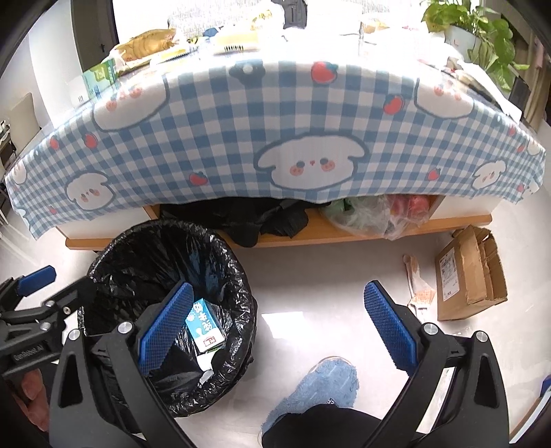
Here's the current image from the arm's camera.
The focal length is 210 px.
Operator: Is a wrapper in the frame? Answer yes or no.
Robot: Yes
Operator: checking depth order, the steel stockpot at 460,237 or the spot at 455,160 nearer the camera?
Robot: I can't spot any steel stockpot.
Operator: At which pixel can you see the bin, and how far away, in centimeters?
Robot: 165,227, 29.1 centimeters
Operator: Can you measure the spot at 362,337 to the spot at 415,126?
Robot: It comes to 44.3 centimeters.
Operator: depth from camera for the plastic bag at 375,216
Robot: About 32.7 centimeters from the camera.
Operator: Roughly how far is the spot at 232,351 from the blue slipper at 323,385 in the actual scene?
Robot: My estimate is 27.4 centimeters.
